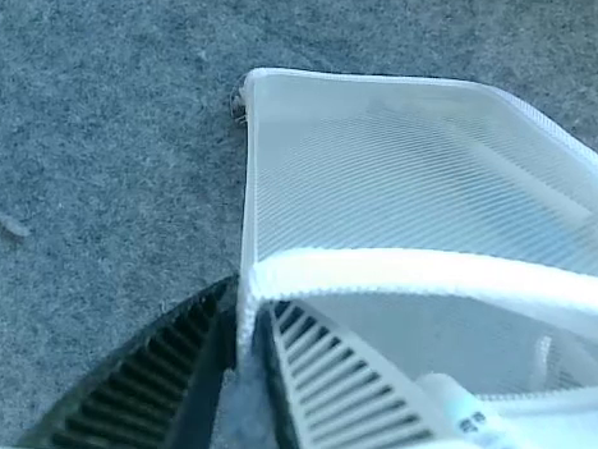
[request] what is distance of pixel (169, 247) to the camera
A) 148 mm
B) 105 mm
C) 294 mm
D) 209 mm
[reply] C
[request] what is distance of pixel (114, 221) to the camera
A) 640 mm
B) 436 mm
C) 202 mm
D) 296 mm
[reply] D
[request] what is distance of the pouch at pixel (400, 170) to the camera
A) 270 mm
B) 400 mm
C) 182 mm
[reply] A
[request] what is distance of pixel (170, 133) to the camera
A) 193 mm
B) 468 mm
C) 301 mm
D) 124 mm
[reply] C
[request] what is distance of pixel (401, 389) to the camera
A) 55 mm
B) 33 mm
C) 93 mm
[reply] C
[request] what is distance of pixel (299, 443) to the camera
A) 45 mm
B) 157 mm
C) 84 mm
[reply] C
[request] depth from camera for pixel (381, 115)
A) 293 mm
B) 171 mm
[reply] A
